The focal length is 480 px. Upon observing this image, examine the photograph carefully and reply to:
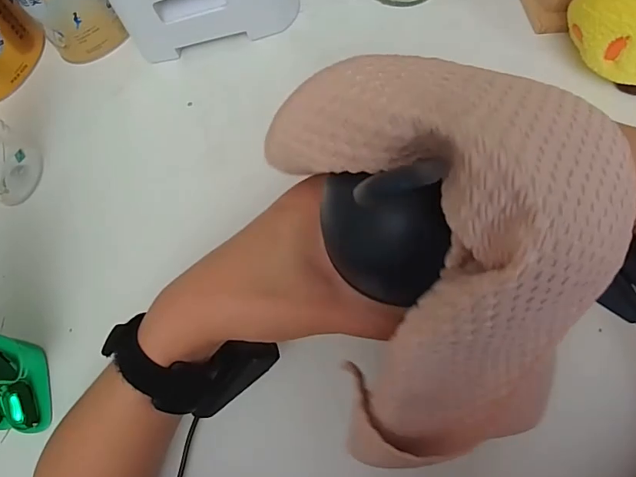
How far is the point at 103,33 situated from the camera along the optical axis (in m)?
0.436

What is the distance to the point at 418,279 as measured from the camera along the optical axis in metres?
0.186

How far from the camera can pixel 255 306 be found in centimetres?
21.9

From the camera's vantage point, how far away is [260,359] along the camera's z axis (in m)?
0.290

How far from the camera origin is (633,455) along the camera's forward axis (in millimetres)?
265

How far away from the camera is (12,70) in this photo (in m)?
0.461

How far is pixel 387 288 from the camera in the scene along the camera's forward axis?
19.3 centimetres

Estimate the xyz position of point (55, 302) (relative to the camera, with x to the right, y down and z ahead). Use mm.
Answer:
(-236, 63, 377)

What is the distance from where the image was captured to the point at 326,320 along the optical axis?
0.707ft

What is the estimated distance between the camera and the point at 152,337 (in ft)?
0.750

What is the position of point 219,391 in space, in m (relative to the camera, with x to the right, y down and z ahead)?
(-0.064, 0.100, 0.292)

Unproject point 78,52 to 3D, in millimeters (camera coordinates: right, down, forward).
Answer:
(-270, -199, 450)
